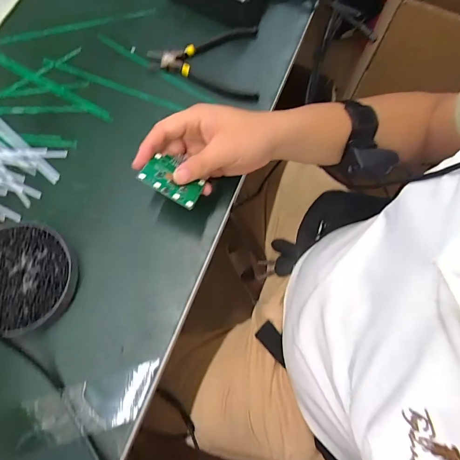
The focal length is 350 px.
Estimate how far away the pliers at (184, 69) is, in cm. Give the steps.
Edge pixels: (146, 54), (258, 100)
Actual span across the view: about 15.8 cm
Apparent span = sqrt((258 - 146)^2 + (100 - 54)^2) = 121 px
Depth = focal length * actual span / apparent span = 350 * 15.8 / 121 = 45.7 cm
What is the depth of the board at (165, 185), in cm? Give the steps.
Edge pixels: (148, 162), (201, 194)
Actual span across the view: about 6.2 cm
Apparent span = sqrt((201 - 148)^2 + (194 - 162)^2) = 62 px
Depth = focal length * actual span / apparent span = 350 * 6.2 / 62 = 35.0 cm
